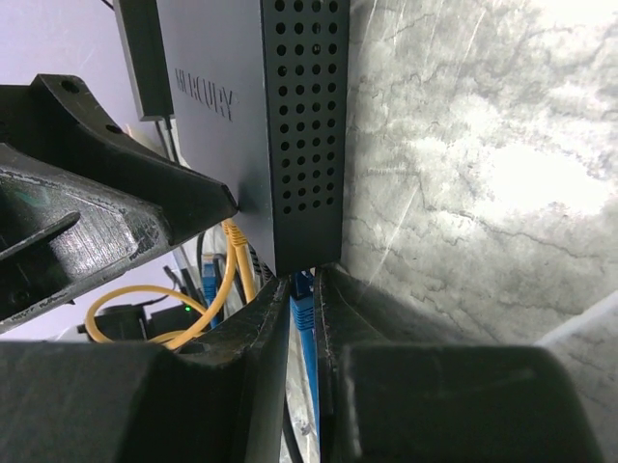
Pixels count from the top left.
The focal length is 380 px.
Input: How far is the switch near <251, 106> away from point <513, 386>? Round it.
Output: 4 inches
Input: How far would I have to move to get from point <213, 239> to point <577, 174> in a straight line? Round it.
Output: 13 inches
Input: Depth of the switch near <251, 106> from the viewer? Round it.
Output: 4 inches
Input: Given 26 inches, is point <213, 239> nearer the camera than that? Return a boolean.
Output: true
